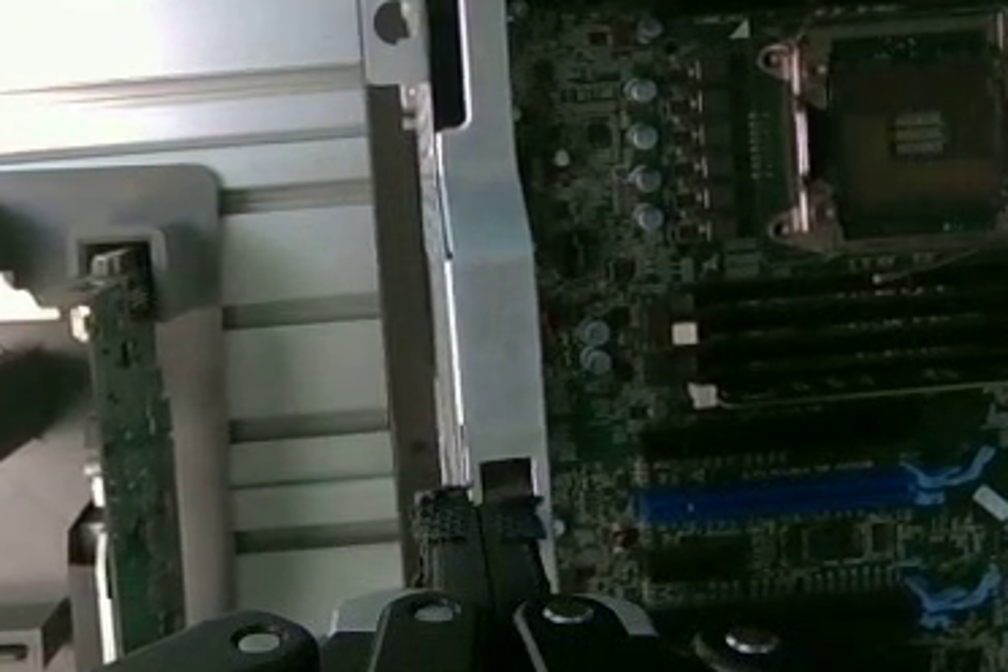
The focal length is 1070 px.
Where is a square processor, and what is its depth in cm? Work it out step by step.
Position in the image: (911, 134)
Opposite edges: (901, 23), (915, 245)
Span in the image = sqrt((915 - 901)^2 + (245 - 23)^2) = 222 px
Actual span ≈ 7.3 cm
Distance = focal length * actual span / span in the image = 1070 * 7.3 / 222 = 35.2 cm
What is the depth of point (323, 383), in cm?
37.2
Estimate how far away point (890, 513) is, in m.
0.356
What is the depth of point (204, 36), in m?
0.365
